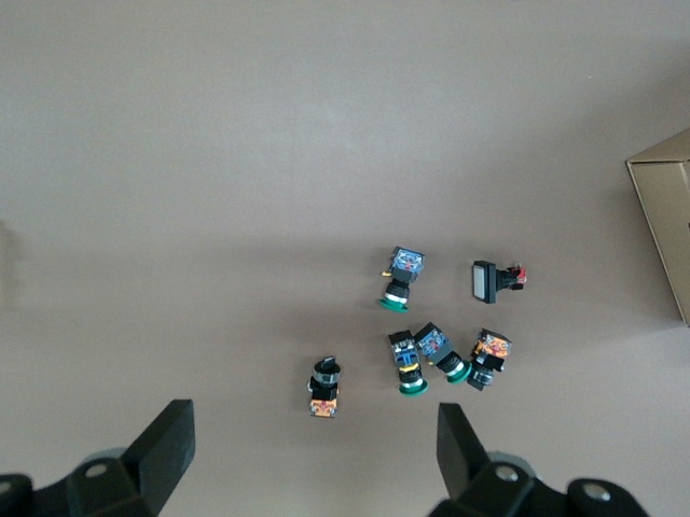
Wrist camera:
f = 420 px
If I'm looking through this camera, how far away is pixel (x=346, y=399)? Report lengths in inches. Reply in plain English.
It's about 22.6 inches away.
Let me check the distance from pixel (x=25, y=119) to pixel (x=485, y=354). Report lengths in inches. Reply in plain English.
~25.2 inches
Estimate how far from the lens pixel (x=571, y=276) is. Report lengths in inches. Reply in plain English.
That's 21.6 inches.
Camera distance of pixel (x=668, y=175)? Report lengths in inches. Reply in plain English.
18.2 inches or so.
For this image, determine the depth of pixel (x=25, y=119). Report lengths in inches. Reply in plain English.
Somewhere near 19.6 inches.
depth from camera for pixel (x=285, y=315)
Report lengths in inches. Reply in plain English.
Estimated at 21.7 inches.
